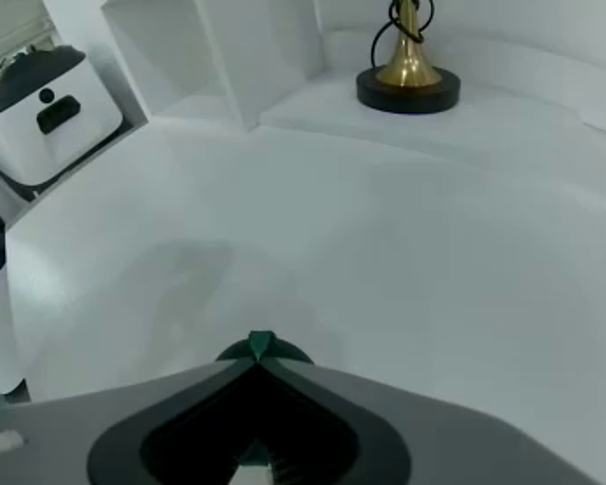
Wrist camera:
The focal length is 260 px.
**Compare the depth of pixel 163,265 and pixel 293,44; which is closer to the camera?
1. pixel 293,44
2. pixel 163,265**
2.

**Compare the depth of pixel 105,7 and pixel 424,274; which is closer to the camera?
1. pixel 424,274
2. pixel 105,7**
1.

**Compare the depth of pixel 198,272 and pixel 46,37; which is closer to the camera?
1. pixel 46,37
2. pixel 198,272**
2.

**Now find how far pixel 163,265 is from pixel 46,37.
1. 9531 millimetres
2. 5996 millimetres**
2.

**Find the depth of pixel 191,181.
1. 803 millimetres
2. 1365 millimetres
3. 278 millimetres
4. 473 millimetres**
3.

